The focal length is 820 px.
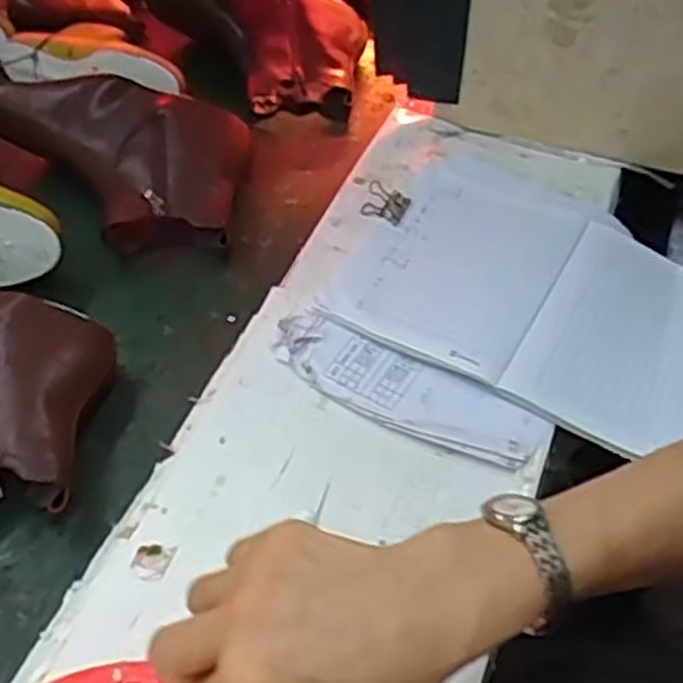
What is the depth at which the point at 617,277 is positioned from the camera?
66.2 centimetres

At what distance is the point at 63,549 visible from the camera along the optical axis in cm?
55.3

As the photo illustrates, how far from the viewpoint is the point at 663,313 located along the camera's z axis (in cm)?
65.4

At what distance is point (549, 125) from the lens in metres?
0.76

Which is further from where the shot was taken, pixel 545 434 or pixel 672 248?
pixel 672 248

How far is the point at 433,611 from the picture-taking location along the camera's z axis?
33.0 centimetres

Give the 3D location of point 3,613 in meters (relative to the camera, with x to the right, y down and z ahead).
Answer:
(-0.212, 0.171, 0.531)

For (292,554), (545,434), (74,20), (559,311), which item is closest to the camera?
(292,554)

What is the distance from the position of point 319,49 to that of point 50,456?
0.52 m

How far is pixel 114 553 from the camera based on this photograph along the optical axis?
51.8 cm

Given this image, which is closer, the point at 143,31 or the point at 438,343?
the point at 438,343

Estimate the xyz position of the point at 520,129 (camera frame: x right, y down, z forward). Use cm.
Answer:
(17.1, -20.2, 77.4)

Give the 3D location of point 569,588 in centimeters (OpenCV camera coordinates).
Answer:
(9.5, 10.3, 34.7)

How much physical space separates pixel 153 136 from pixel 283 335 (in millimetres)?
259

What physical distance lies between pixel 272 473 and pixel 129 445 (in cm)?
11.9

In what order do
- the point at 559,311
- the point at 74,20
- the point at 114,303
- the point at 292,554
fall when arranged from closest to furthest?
1. the point at 292,554
2. the point at 559,311
3. the point at 114,303
4. the point at 74,20

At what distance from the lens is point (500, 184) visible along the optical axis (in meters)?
0.74

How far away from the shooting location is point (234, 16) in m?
0.90

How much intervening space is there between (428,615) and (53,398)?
1.159 ft

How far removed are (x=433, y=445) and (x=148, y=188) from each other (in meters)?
0.35

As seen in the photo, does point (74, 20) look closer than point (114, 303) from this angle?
No

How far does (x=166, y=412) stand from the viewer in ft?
2.05

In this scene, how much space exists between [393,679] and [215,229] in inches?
18.74
